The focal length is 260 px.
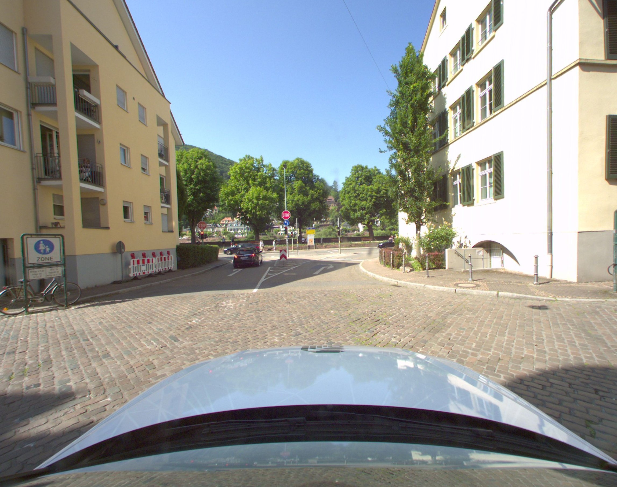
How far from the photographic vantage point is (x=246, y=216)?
47148mm

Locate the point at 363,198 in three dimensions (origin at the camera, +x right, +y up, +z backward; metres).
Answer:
(10.27, 8.15, -47.90)

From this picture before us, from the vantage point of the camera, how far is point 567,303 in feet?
19.2

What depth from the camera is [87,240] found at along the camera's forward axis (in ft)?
35.8

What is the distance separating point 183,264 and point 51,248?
10676 mm

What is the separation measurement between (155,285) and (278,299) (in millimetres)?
7590

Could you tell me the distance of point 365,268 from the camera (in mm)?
14235

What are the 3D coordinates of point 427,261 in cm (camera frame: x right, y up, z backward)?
(462, -68, -988)

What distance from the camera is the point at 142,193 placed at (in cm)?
1472

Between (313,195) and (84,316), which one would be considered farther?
(313,195)

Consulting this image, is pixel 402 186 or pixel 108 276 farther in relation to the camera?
pixel 402 186

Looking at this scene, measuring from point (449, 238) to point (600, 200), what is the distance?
516 centimetres

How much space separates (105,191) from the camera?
39.7 feet

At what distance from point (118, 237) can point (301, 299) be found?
10.5m

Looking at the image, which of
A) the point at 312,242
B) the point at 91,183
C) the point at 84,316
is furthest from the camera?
the point at 312,242

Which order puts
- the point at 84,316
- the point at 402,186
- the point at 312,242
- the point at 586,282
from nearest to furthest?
the point at 84,316
the point at 586,282
the point at 402,186
the point at 312,242

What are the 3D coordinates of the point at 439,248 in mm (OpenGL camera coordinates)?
(6292, -251, -12213)

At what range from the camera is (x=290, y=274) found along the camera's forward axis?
1394cm

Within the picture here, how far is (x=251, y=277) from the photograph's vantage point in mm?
12934

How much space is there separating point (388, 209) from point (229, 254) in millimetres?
30735

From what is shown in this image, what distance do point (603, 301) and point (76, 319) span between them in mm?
12390

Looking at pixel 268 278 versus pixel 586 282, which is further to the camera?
pixel 268 278

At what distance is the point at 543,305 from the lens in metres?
5.73
